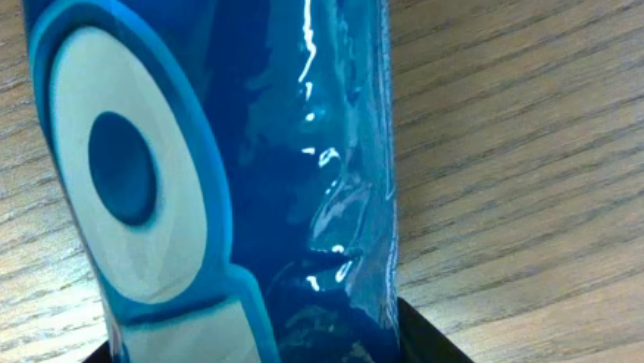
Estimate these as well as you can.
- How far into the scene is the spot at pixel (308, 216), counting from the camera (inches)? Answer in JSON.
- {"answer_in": 2.4}
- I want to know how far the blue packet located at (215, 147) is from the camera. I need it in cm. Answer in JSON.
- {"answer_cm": 5.6}
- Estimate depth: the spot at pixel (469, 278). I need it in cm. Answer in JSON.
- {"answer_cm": 10.5}
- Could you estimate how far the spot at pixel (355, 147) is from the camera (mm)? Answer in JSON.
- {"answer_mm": 62}
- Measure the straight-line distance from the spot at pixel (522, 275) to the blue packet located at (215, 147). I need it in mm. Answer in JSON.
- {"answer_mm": 77}
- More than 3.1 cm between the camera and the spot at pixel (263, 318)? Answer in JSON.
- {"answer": true}
